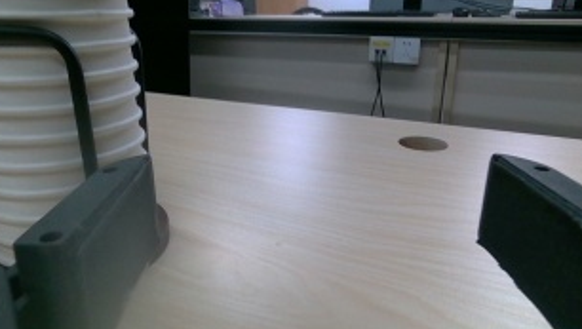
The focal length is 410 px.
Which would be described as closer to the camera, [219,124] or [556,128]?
[219,124]

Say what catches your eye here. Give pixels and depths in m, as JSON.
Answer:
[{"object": "cups", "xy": [37, 84], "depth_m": 0.176}]

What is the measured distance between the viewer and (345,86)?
1.548 metres

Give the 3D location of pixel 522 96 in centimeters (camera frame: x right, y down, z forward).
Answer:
(71.6, -21.3, 128.1)

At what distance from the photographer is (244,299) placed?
20.6 centimetres

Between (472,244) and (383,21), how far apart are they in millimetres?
1225

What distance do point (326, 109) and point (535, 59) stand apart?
713 millimetres

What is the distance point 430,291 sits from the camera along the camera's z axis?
211 mm

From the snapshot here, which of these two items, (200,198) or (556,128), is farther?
(556,128)

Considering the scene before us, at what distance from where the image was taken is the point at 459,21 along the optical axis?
4.110 ft

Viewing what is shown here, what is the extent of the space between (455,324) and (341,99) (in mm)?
1422

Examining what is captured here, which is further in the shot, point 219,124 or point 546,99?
point 546,99

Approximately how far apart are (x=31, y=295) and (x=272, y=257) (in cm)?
18.1

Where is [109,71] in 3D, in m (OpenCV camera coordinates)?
(-0.089, -0.046, 0.198)

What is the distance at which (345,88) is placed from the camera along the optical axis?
1.550m

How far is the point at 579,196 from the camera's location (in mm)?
78

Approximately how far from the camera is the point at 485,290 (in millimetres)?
214

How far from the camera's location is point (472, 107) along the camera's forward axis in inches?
53.69
